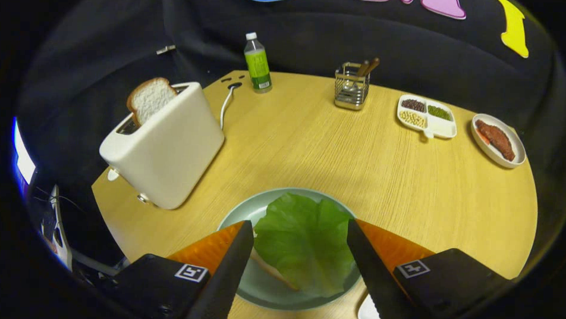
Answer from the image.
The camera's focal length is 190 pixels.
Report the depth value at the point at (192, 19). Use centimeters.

60.2 cm

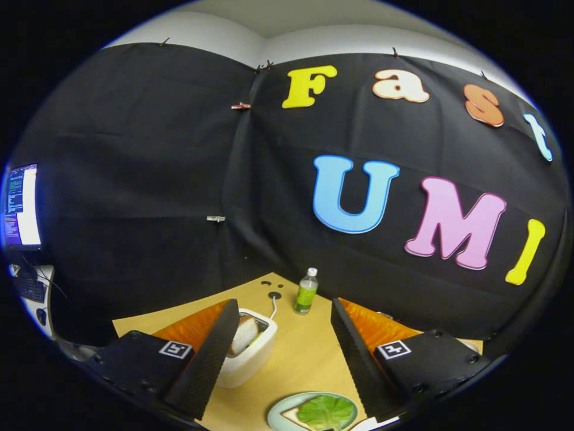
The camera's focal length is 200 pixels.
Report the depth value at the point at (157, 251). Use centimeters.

75.1 cm

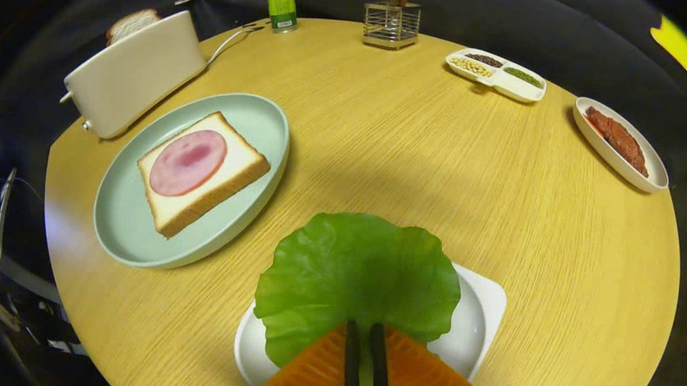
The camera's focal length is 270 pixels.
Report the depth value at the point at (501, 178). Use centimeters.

21.5 cm

